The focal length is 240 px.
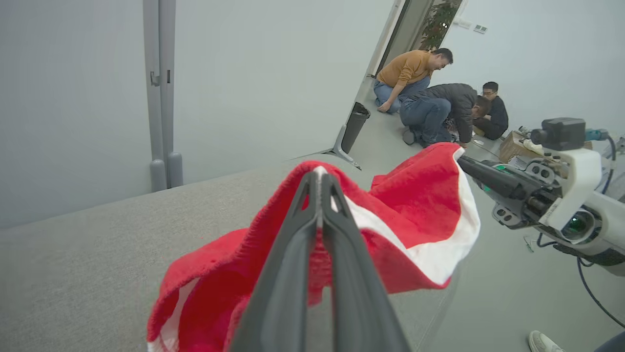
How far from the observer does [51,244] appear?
1.007 feet

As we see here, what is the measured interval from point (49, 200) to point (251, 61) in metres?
0.638

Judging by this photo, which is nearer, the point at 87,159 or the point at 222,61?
the point at 87,159

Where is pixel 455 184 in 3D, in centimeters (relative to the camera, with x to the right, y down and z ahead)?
(14.2, 1.6, 23.2)

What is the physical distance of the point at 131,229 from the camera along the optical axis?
1.189 ft

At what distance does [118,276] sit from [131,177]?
0.464 metres

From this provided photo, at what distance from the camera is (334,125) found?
51.34 inches

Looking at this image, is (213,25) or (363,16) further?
(363,16)

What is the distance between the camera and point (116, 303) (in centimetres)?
27.5

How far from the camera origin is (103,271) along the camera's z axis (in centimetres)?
30.0

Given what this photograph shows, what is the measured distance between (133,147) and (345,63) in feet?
2.877

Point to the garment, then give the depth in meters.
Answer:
(415, 205), 0.254 meters

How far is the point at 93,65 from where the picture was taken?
476 millimetres

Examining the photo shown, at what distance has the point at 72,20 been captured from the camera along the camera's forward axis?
0.416 m

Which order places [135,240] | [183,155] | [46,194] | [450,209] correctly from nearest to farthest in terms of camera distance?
[450,209] → [135,240] → [46,194] → [183,155]

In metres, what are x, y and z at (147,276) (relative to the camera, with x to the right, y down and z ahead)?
(-0.217, 0.144, 0.311)

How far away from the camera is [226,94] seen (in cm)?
74.8

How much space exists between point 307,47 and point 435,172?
0.778m
